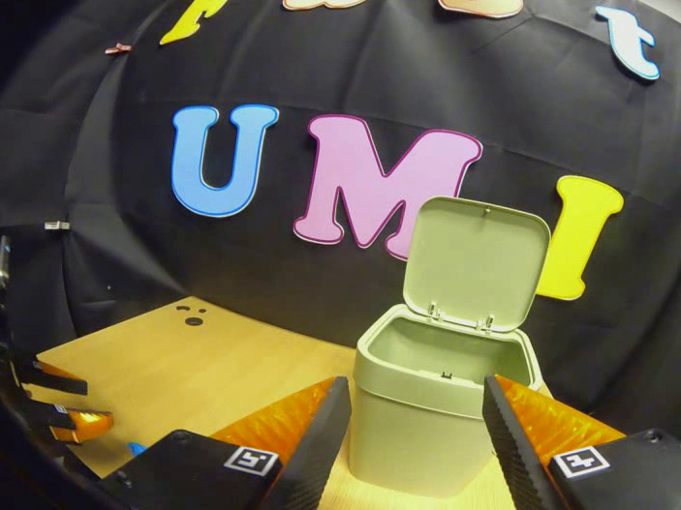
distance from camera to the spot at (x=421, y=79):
20 inches
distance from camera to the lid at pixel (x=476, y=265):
16 inches
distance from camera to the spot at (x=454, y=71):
19 inches
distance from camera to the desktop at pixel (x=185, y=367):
24 inches
